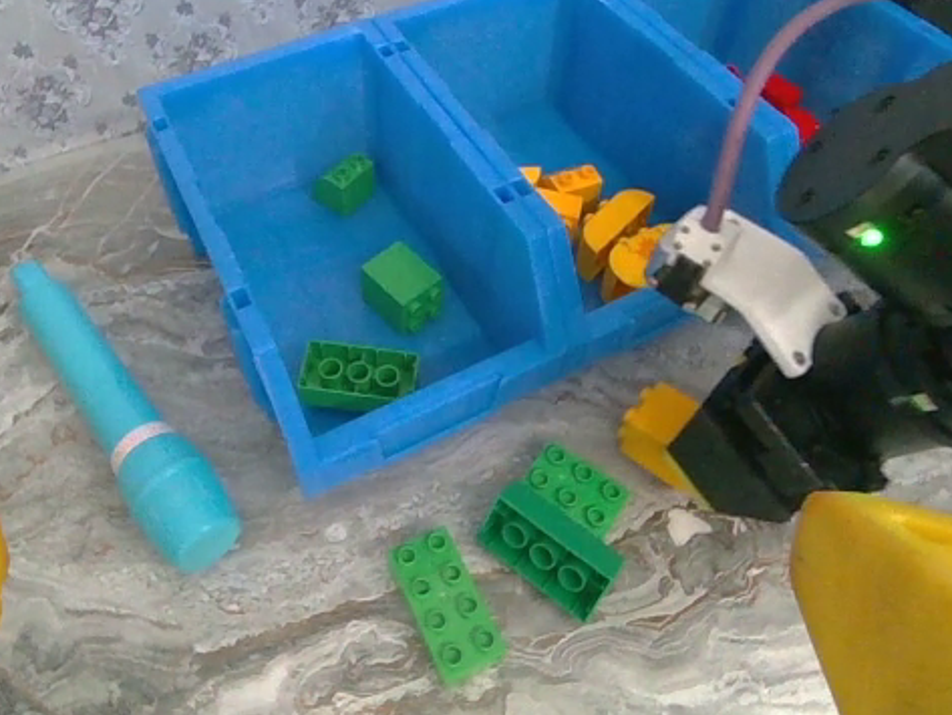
To aim at the green brick at (x=459, y=631), where should the TCP go, across and up or down? Tell me briefly.
It needs 3.2 centimetres to the right and 24.1 centimetres down.

What's the sideways correction so the jaws line up with the orange lego at (x=624, y=212)? Tell me briefly.
Around 14.6 centimetres to the right.

Is the green brick at (x=459, y=631) beyond where the jaws end up after a 7.5 centimetres advance along their pointing direction? Write 1 for yes and 0 for no.
1

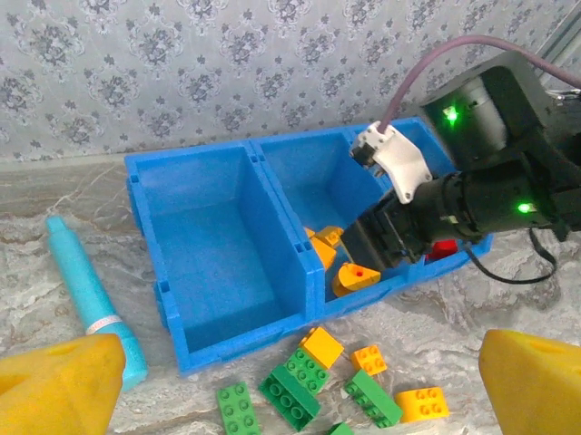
To aim at the orange-yellow brick at (x=424, y=403), where should the TCP go, across and up or down? Tell me briefly.
It needs 14.7 centimetres to the right and 30.2 centimetres down.

What's the sideways correction so the jaws line up with the teal tube? Tell me briefly.
Around 21.4 centimetres to the left.

Is the blue tray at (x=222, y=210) beyond where the jaws end up after a 20 centimetres advance along their pointing direction? Write 1 for yes and 0 for no.
1

